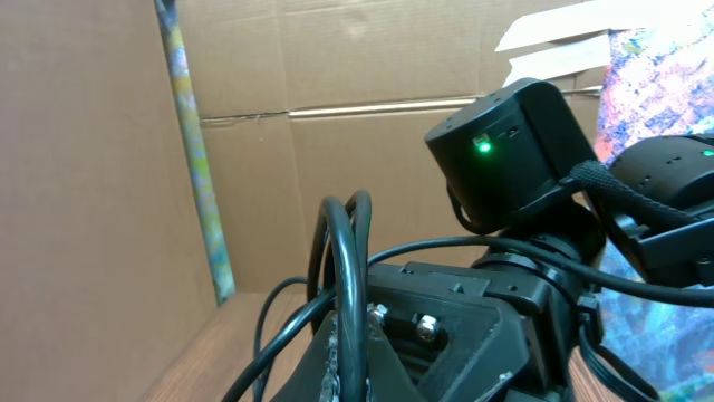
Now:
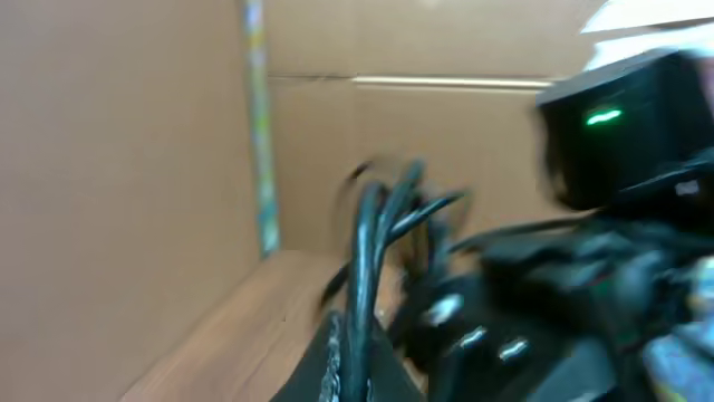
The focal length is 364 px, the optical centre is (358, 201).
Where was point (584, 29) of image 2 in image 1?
[497, 48]
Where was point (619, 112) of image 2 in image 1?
[499, 140]
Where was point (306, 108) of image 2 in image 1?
[244, 147]
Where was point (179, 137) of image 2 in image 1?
[106, 194]
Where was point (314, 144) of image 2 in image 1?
[256, 182]
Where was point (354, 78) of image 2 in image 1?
[290, 113]
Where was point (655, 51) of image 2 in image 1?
[522, 81]
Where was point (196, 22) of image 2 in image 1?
[115, 74]
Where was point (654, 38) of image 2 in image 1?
[555, 52]
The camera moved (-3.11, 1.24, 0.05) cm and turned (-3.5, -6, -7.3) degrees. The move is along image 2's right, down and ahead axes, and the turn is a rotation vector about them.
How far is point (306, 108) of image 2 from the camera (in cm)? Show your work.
Match in image 1: (244, 147)
Lens distortion: small
With the camera's turn undone = (244, 147) rotated by (3.5, 6, 7.3) degrees = (292, 114)
Disparity in x = 292 - 306 = -14 px
Pixels from centre = 292 - 358 = -66 px
Depth = (focal length * move right - pixels from centre * move ahead) / disparity = (364 * (-3.11) - (-66) * 0.05) / (-14) = (-1132.04 - (-3.3)) / (-14) = -1128.74 / (-14) = 80.6 cm
